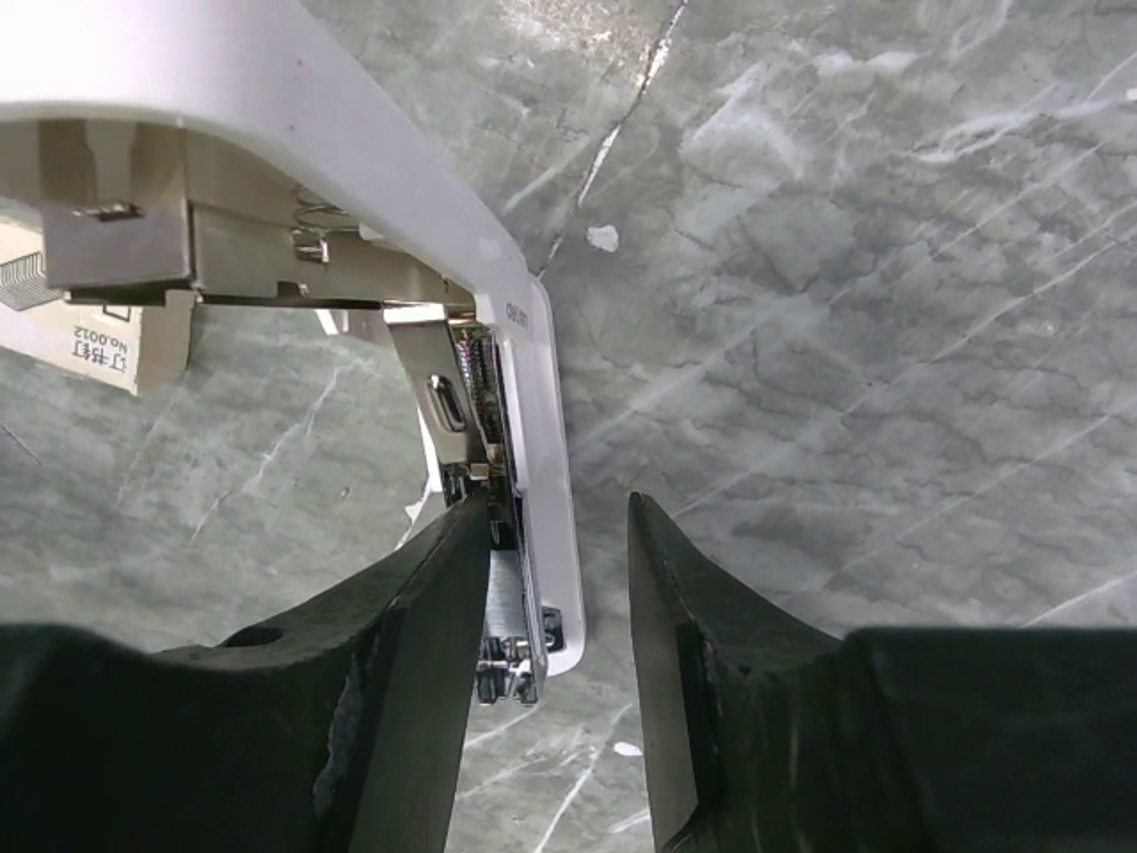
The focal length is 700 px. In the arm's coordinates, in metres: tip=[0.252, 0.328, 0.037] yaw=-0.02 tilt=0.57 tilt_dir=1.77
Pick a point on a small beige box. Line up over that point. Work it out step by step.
Small beige box: at (128, 347)
Spot straight below the gripper: (570, 477)
Error right in the image ≈ -0.099 m
Error up in the image ≈ 0.032 m
Image right, in the arm's axes = (cos(yaw), sin(yaw)) = (cos(-0.02), sin(-0.02)) = (1.000, -0.020)
Image up, in the arm's axes = (-sin(yaw), cos(yaw)) = (0.020, 1.000)
Move = error right × image right + error up × image up = -0.099 × (1.000, -0.020) + 0.032 × (0.020, 1.000) = (-0.098, 0.034) m
Goal = tip + move = (0.252, 0.328) + (-0.098, 0.034) = (0.154, 0.362) m
Distance to move = √((-0.098)² + 0.034²) = 0.104 m
Lined up before moving (within 0.02 m)? 0.104 ≥ 0.02, so no
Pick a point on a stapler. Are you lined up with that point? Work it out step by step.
Stapler: at (267, 217)
Spot straight below the gripper: (570, 477)
Error right in the image ≈ -0.013 m
Error up in the image ≈ 0.063 m
Image right, in the arm's axes = (cos(yaw), sin(yaw)) = (cos(-0.02), sin(-0.02)) = (1.000, -0.020)
Image up, in the arm's axes = (-sin(yaw), cos(yaw)) = (0.020, 1.000)
Move = error right × image right + error up × image up = -0.013 × (1.000, -0.020) + 0.063 × (0.020, 1.000) = (-0.012, 0.063) m
Goal = tip + move = (0.252, 0.328) + (-0.012, 0.063) = (0.240, 0.391) m
Distance to move = √((-0.012)² + 0.063²) = 0.064 m
Lined up (within 0.02 m)? 0.064 ≥ 0.02, so no
